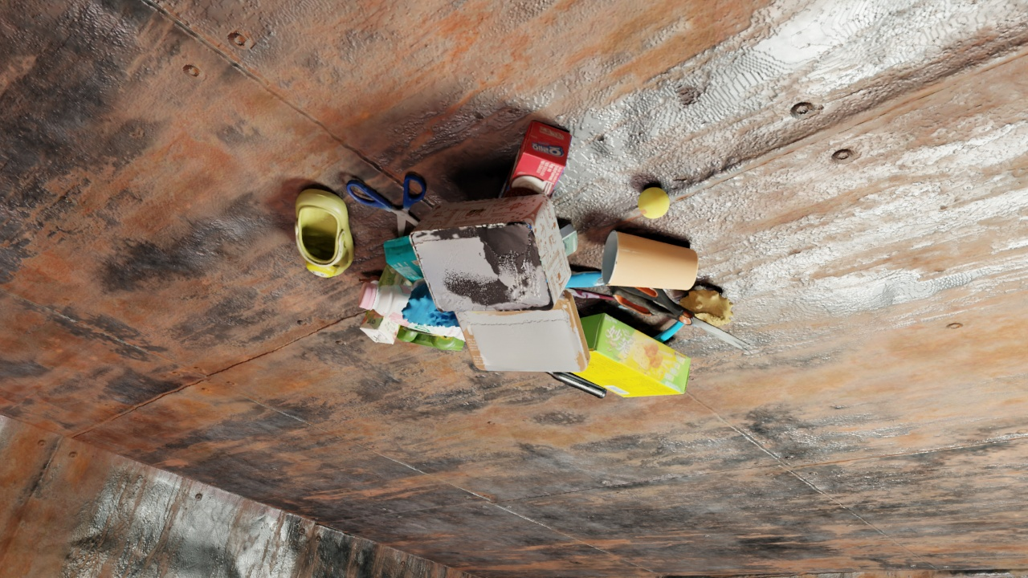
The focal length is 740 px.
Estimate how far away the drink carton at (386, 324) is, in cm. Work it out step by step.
Edge pixels: (397, 272), (374, 342)
True span across the view ~ 11.9 cm
Span in the image = sqrt((397 - 374)**2 + (342 - 272)**2) = 74 px
Distance = focal length * true span / span in the image = 740 * 11.9 / 74 = 119.0 cm
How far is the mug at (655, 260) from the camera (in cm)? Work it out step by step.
Edge pixels: (602, 257), (697, 273)
True span across the view ~ 13.7 cm
Span in the image = sqrt((697 - 602)**2 + (273 - 257)**2) = 96 px
Distance = focal length * true span / span in the image = 740 * 13.7 / 96 = 105.6 cm
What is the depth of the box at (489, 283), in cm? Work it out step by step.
Edge pixels: (419, 223), (587, 366)
True span across the view ~ 29.2 cm
Span in the image = sqrt((587 - 419)**2 + (366 - 223)**2) = 221 px
Distance = focal length * true span / span in the image = 740 * 29.2 / 221 = 97.8 cm
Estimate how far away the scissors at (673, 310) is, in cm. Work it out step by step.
Edge pixels: (611, 290), (751, 346)
True span across the view ~ 22.8 cm
Span in the image = sqrt((751 - 611)**2 + (346 - 290)**2) = 151 px
Distance = focal length * true span / span in the image = 740 * 22.8 / 151 = 111.7 cm
